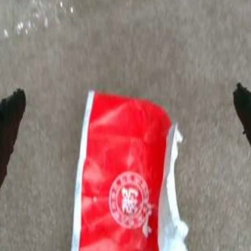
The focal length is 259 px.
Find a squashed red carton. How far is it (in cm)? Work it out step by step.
Pixel: (123, 184)
Edge pixels: (76, 178), (174, 180)
Size in the image = √((174 - 76)² + (180 - 178)²) = 98 px
Real size ≈ 9.5 cm
Distance from the camera = focal length × real size / size in the image = 259 × 9.5 / 98 = 25.1 cm
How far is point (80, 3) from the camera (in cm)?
36.2
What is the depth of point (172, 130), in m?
0.272
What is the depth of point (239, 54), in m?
0.363
